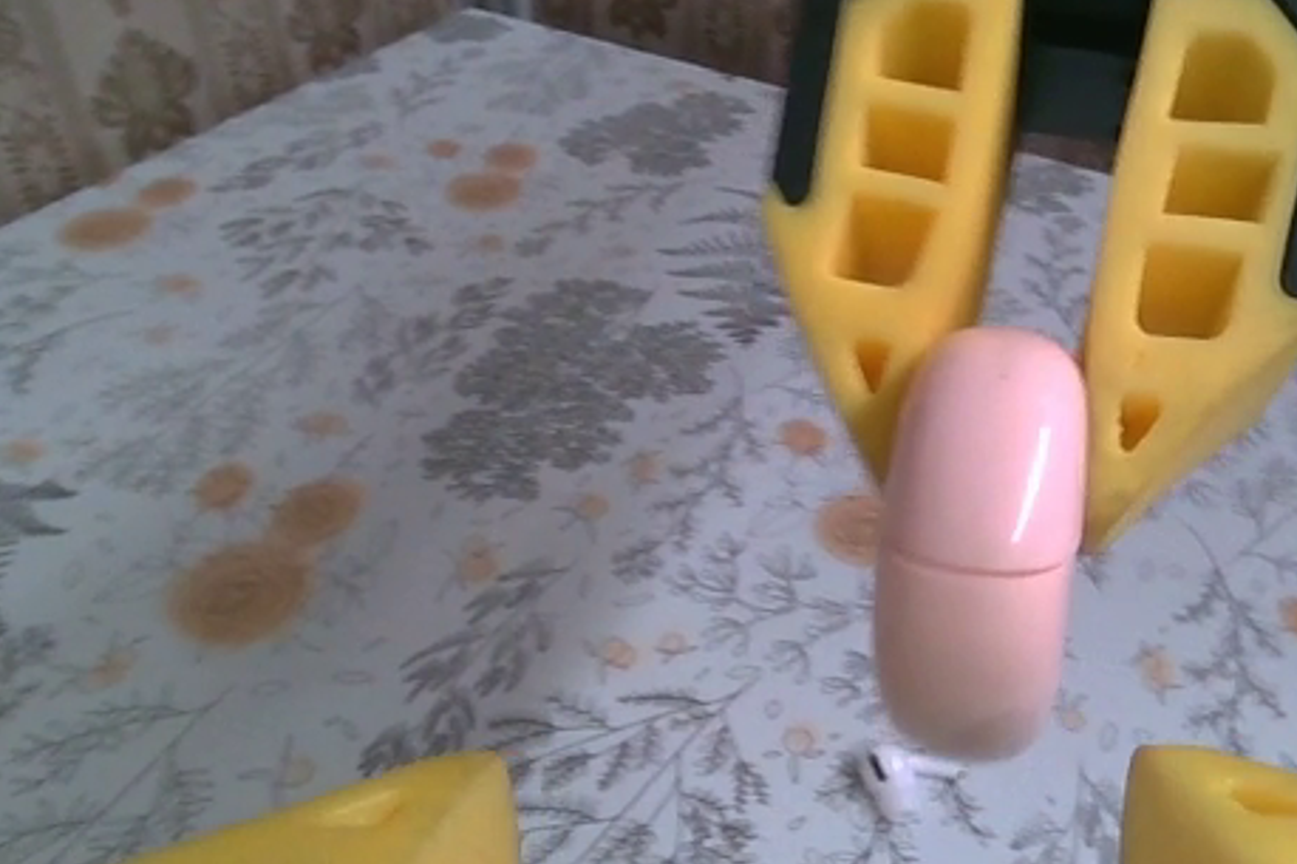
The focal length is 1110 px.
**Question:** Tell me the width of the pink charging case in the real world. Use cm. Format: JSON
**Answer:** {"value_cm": 1.9}

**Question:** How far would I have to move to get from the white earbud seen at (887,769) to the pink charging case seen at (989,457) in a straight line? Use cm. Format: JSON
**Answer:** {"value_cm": 23.7}

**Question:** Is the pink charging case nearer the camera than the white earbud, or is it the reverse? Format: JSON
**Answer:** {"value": "pink charging case"}

